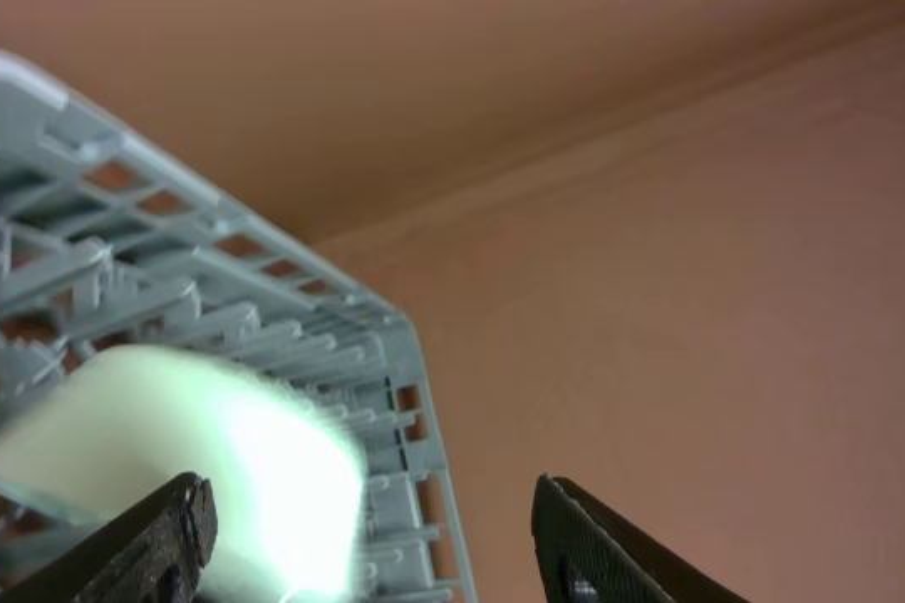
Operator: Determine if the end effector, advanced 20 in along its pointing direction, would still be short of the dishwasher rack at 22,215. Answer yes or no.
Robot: no
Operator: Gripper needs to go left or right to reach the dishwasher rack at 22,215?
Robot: left
